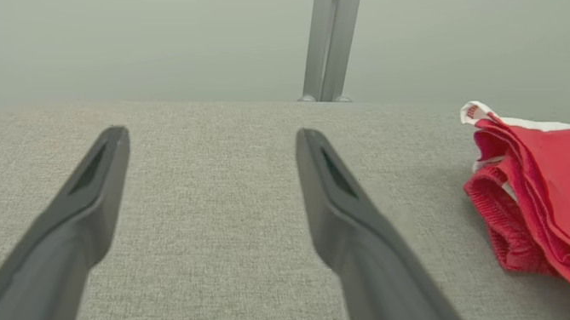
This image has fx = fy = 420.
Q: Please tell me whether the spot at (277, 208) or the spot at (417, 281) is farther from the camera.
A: The spot at (277, 208) is further.
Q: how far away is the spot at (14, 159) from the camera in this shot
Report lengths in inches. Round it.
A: Roughly 14 inches.
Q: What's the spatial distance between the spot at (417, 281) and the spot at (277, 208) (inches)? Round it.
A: About 10 inches, straight-line.
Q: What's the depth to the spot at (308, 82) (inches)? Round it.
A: 32 inches, roughly.
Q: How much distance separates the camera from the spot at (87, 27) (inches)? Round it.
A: Approximately 27 inches.
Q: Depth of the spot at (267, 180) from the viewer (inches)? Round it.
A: Looks like 14 inches.
